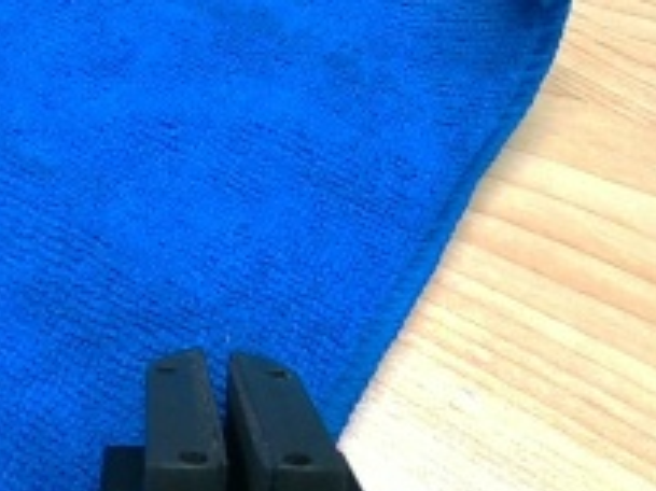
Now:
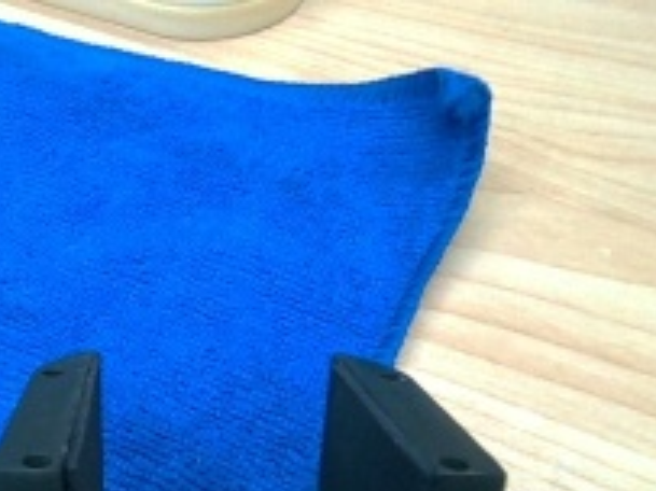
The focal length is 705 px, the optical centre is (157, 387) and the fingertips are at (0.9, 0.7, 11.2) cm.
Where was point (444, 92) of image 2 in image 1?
out of view
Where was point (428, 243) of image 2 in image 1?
[483, 138]
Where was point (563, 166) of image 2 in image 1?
[627, 76]
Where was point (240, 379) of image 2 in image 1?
[275, 259]
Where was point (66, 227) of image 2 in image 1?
[88, 81]
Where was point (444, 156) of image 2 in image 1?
[510, 46]
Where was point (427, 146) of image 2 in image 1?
[492, 33]
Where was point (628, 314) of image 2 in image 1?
out of view
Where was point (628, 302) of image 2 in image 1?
out of view
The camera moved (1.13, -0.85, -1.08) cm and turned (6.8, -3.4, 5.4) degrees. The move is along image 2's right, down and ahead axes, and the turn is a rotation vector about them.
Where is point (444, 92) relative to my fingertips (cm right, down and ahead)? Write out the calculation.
In image 1: out of view, so can't triangulate
Depth ≈ 17.0 cm
Right of the camera = (x - centre x) · depth / focal length = (444 - 157) · 17.0 / 705 = 6.9 cm
Down from the camera = (y - centre y) · depth / focal length = (92 - 387) · 17.0 / 705 = -7.1 cm
From the fingertips = (right, down, depth) - fingertips = (6.9, -7.1, 17.0) - (0.9, 0.7, 11.2) = (6.0, -7.8, 5.8) cm
Between the fingers? no
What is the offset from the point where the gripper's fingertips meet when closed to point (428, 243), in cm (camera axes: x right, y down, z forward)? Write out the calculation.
In image 1: (483, 138)
Lens distortion: small
With the camera's turn undone = (483, 138) rotated by (-6.8, 3.4, -5.4) degrees = (501, 192)
Parallax in x = 501 - 428 = 73 px
Pixels from centre = 501 - 157 = 344 px
Depth = (focal length · move right - pixels from centre · move ahead) / parallax = (705 · 1.13 - 344 · (-1.08)) / 73 = (796.65 - (-371.52)) / 73 = 1168.17 / 73 = 16.0 cm
Right of the camera = (x - centre x) · depth / focal length = (428 - 157) · 16.0 / 705 = 6.2 cm
Down from the camera = (y - centre y) · depth / focal length = (243 - 387) · 16.0 / 705 = -3.3 cm
From the fingertips = (right, down, depth) - fingertips = (6.2, -3.3, 16.0) - (0.9, 0.7, 11.2) = (5.3, -4.0, 4.8) cm
Between the fingers? no
